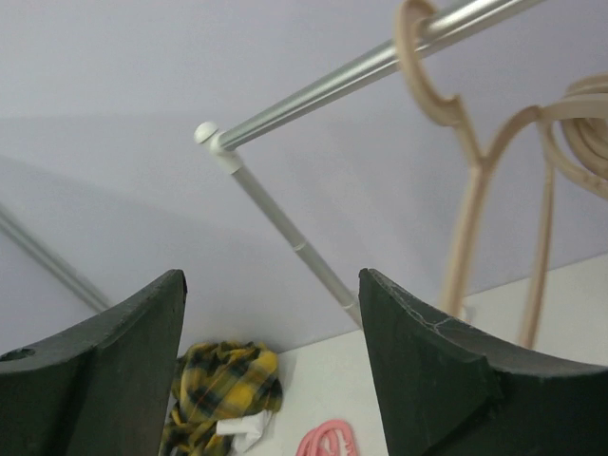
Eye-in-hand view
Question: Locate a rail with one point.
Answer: column 331, row 85

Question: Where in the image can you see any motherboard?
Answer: No motherboard in view

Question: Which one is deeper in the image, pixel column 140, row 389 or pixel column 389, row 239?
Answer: Pixel column 389, row 239

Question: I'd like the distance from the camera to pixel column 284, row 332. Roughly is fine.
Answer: About 961mm

